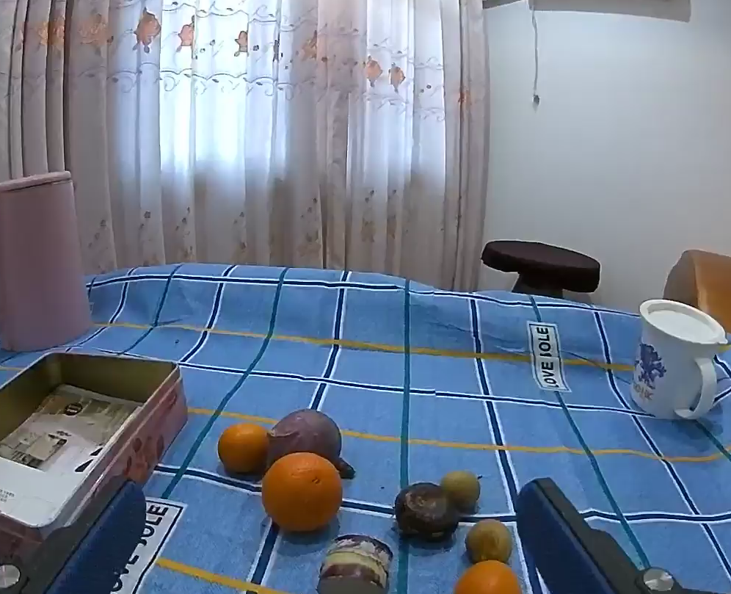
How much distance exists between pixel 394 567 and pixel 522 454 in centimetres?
15.0

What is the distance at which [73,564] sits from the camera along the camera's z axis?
0.193ft

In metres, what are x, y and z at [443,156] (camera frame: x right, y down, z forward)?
(0.400, -0.717, 2.189)

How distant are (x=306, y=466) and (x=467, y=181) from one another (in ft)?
7.871

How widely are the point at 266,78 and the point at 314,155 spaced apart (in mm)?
324

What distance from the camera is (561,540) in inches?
3.12

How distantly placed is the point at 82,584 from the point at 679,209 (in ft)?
8.676

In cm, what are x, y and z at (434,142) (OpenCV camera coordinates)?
(35.0, -78.0, 215.6)

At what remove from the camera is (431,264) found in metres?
2.296

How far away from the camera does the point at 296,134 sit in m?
1.495

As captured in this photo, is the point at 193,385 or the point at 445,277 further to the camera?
the point at 445,277

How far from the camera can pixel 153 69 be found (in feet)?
3.368

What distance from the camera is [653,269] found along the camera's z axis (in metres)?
2.116

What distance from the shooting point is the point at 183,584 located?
0.611 ft

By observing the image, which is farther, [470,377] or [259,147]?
[259,147]

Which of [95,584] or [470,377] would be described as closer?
[95,584]

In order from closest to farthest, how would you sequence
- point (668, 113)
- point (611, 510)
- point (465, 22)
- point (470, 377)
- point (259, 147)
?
point (611, 510) < point (470, 377) < point (259, 147) < point (668, 113) < point (465, 22)

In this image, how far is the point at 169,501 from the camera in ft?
0.812

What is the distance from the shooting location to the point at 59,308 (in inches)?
18.36

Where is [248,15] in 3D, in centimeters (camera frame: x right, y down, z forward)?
(-35.4, -93.6, 123.1)

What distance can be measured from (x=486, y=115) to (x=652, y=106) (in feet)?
3.209

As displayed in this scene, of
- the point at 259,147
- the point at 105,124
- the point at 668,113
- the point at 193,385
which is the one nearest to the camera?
the point at 193,385

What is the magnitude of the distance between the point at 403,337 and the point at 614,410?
0.241 meters
